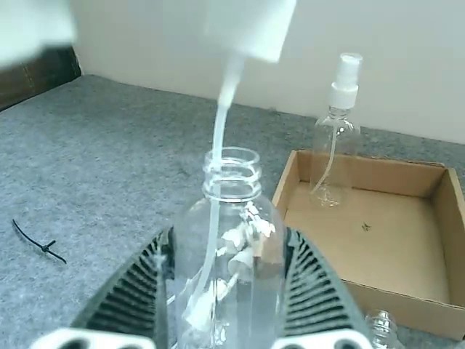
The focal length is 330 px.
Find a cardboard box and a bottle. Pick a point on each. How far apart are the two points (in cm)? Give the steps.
Cardboard box: at (393, 241), depth: about 29.6 cm
Bottle: at (336, 134), depth: about 29.5 cm
Difference across the image: about 10.9 cm
Depth difference = 29.6 - 29.5 = 0.1 cm
Distance = sqrt(difference across the image^2 + depth difference^2) = sqrt(10.9^2 + 0.1^2) = 10.9 cm
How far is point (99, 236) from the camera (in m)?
0.332
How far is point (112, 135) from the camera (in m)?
0.493
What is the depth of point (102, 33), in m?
0.621
